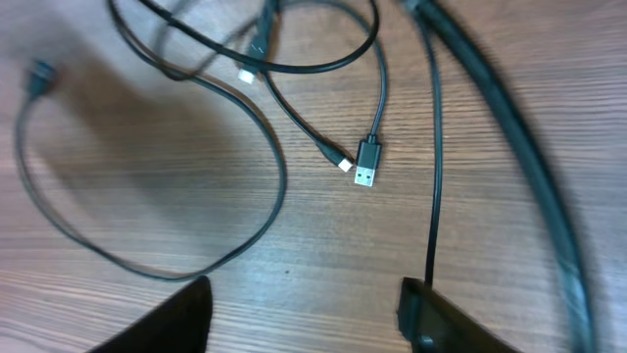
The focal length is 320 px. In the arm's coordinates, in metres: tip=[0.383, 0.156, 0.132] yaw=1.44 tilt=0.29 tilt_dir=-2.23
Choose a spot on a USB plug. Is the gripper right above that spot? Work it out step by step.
USB plug: at (368, 155)
Spot straight below the gripper: (359, 173)
Offset right in the picture ~ 0.006 m
Offset up in the picture ~ 0.013 m
Picture right, in the arm's axes = (cos(yaw), sin(yaw)) = (cos(1.44), sin(1.44)) = (0.130, 0.991)
Picture up, in the arm's axes = (-sin(yaw), cos(yaw)) = (-0.991, 0.130)
Move = offset right * picture right + offset up * picture up = 0.006 * (0.130, 0.991) + 0.013 * (-0.991, 0.130) = (-0.012, 0.008) m
Goal = tip + move = (0.383, 0.156) + (-0.012, 0.008) = (0.371, 0.164) m
Length of the move = sqrt((-0.012)**2 + 0.008**2) = 0.014 m
Lined up (within 0.02 m)? 0.014 < 0.02, so yes
